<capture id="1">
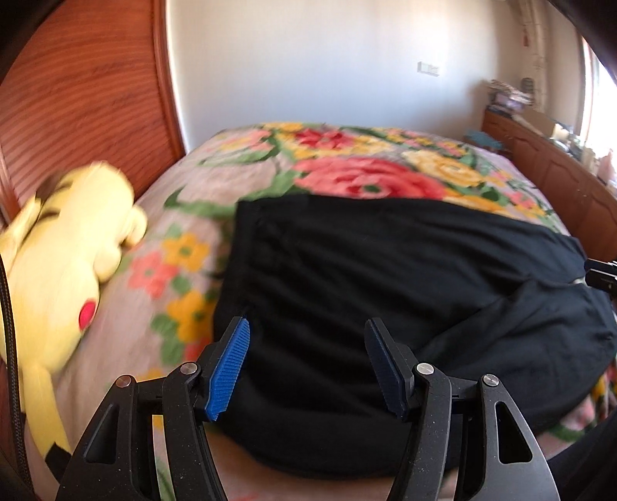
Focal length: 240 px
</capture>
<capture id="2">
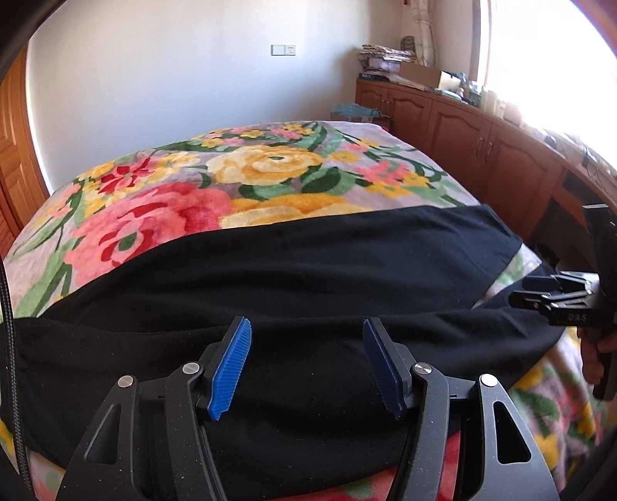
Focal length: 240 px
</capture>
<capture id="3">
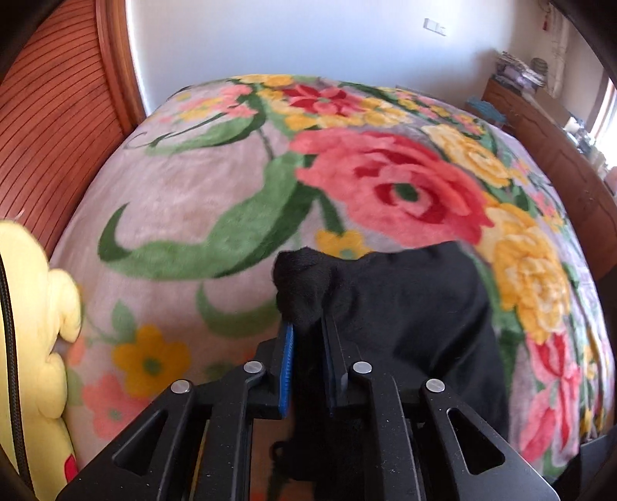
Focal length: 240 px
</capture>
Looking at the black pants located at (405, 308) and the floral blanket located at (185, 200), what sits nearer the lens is the black pants.
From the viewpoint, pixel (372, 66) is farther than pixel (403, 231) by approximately 726 mm.
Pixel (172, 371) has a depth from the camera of 162 mm.
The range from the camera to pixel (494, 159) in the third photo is 473 mm.
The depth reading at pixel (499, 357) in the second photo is 194 mm.
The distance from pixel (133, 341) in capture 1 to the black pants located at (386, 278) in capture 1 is 344 mm.
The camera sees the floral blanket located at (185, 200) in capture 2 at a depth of 442 mm.
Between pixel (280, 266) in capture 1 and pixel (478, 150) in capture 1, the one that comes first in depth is pixel (280, 266) in capture 1.
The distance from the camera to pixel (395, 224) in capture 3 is 281 mm.
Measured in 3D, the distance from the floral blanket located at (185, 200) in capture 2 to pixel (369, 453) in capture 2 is 509 mm.
